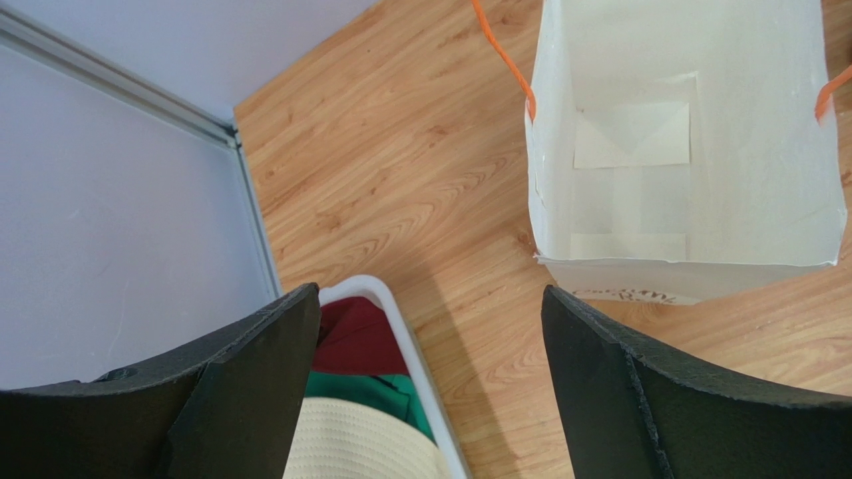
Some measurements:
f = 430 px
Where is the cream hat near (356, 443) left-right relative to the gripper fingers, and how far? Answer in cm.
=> Approximately 6.0 centimeters to the left.
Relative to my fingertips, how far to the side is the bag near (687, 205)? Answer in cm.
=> It's 25.0 centimeters to the right.
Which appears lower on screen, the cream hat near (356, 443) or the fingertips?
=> The cream hat near (356, 443) is lower in the shot.
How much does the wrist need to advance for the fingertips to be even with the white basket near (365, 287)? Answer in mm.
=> 155 millimeters from the fingertips.
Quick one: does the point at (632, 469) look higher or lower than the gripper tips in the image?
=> The point at (632, 469) is lower in the image.
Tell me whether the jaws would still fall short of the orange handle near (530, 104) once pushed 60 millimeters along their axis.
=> Yes
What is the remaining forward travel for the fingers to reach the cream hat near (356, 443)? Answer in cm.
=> 1.6 centimeters along the approach axis.
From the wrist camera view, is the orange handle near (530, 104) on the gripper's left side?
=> No
